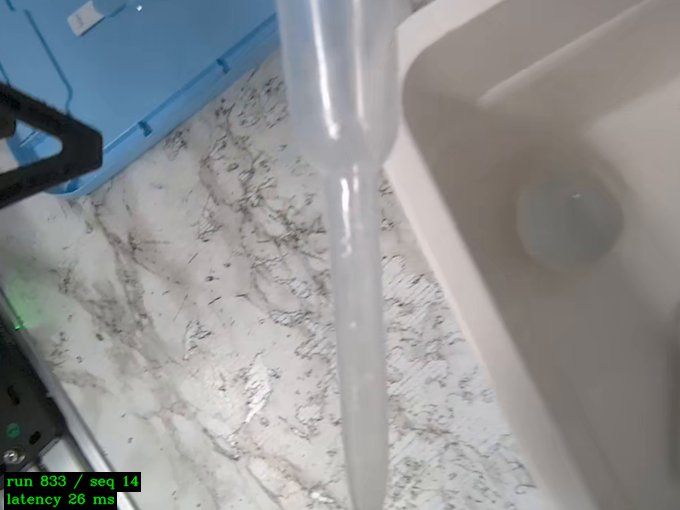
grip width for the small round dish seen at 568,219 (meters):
0.070
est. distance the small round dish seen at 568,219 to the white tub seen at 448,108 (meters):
0.154
